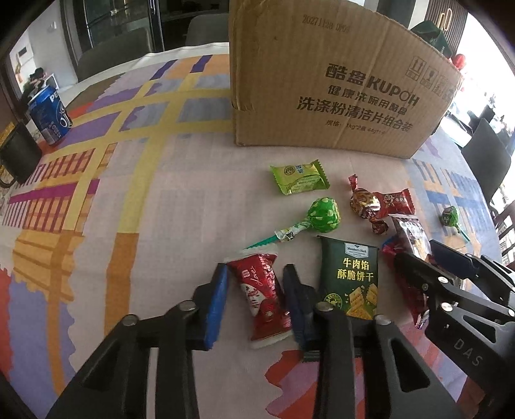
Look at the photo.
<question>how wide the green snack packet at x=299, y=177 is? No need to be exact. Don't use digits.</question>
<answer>one inch</answer>
